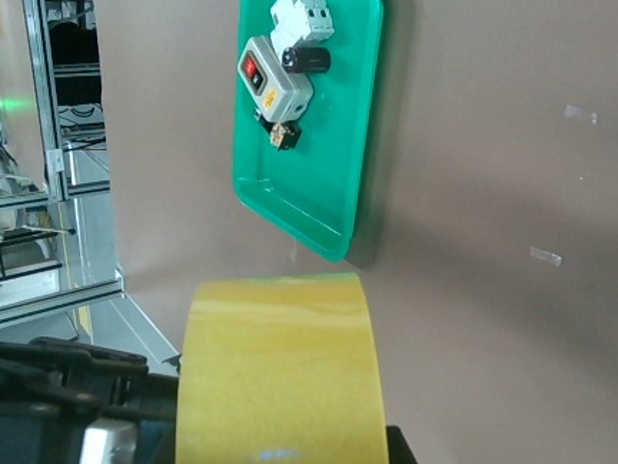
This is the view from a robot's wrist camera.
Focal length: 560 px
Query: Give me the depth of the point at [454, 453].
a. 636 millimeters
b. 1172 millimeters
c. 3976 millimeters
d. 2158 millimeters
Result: a.
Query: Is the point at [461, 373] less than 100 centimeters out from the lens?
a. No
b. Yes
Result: b.
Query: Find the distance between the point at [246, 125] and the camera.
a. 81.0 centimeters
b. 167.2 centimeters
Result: a.
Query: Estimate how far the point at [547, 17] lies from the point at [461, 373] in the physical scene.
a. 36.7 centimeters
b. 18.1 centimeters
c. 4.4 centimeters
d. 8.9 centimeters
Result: a.
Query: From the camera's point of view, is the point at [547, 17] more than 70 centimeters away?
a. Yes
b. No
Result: b.
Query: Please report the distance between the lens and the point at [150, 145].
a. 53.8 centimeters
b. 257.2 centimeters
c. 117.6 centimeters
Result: c.
